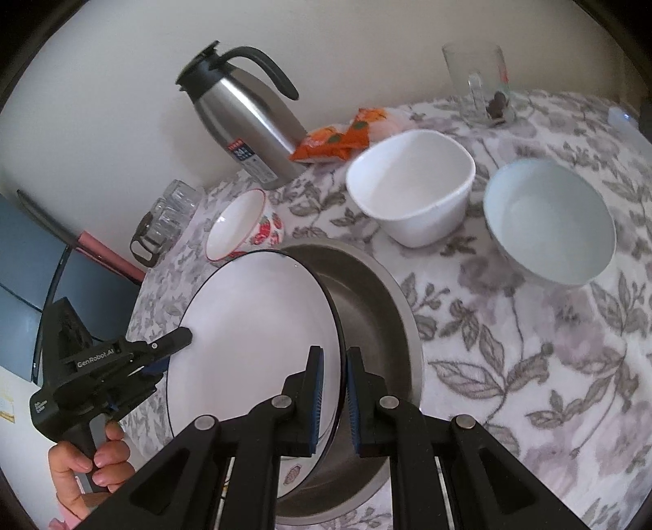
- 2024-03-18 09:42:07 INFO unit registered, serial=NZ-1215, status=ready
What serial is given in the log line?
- The serial is NZ-1215.
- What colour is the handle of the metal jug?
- The handle of the metal jug is black.
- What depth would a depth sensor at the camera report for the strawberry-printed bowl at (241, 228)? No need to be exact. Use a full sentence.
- The image puts the strawberry-printed bowl at (241, 228) at a depth of 36 centimetres.
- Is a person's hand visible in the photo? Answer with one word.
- Yes
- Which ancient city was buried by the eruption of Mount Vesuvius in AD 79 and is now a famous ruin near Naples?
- The city was Pompeii.
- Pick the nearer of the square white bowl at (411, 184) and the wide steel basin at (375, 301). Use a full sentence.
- Out of the square white bowl at (411, 184) and the wide steel basin at (375, 301), closest to the camera is the wide steel basin.
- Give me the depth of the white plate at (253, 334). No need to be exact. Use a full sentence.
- The distance from the camera to the white plate at (253, 334) is 21 centimetres.
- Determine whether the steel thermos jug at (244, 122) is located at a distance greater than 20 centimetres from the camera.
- yes
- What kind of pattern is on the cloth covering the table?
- The cloth has a pattern of flowers and leaves.
